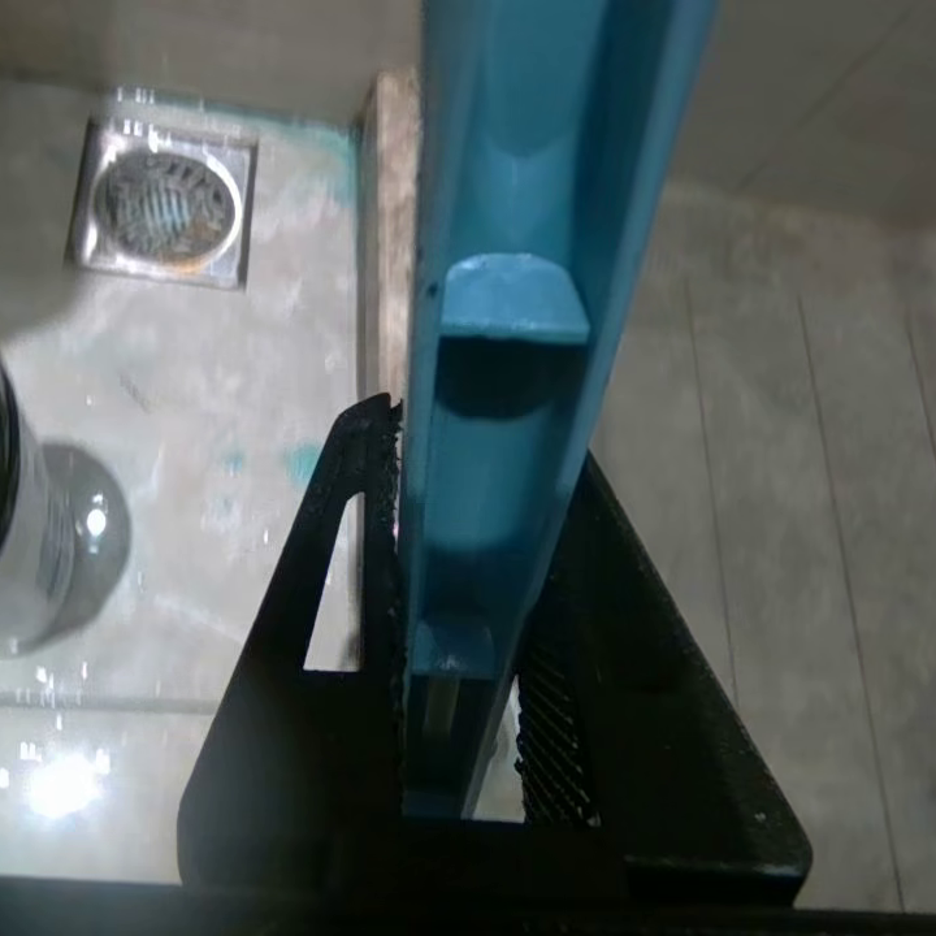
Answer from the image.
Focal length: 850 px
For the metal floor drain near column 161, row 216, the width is 9.4 cm.
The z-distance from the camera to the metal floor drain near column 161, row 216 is 47.3 cm.
